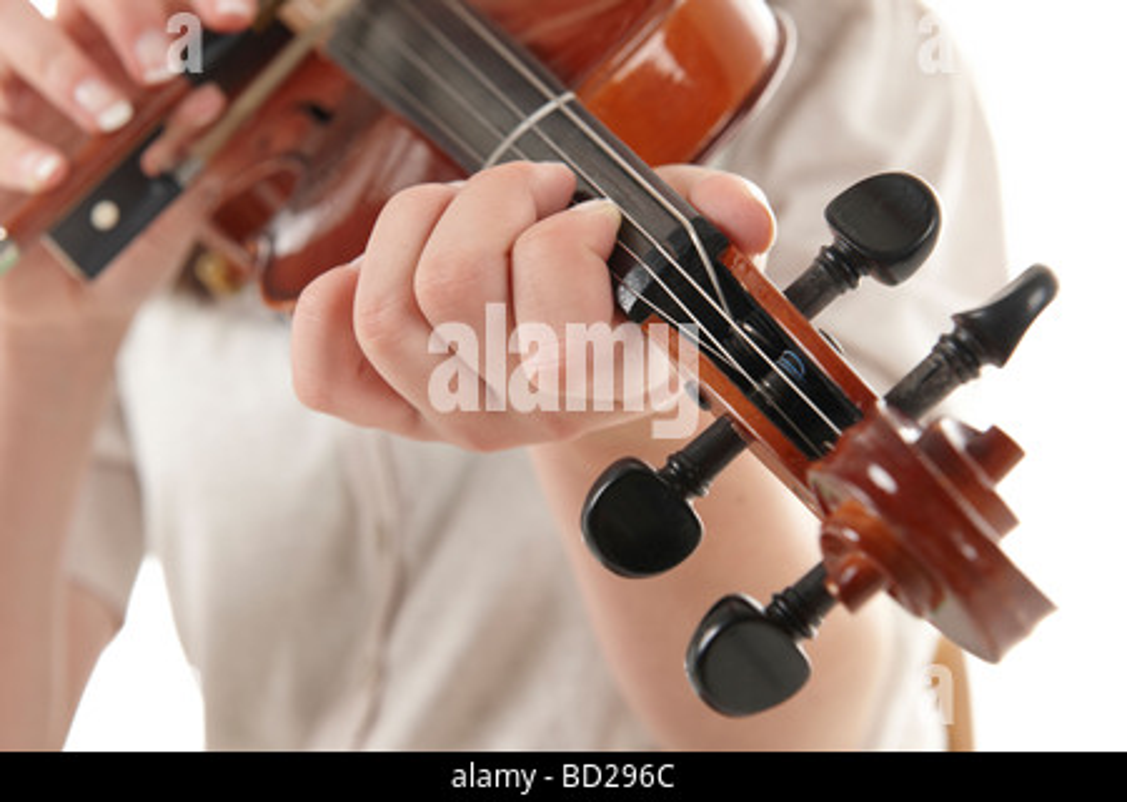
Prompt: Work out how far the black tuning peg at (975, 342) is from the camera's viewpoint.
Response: Approx. 0.317 m

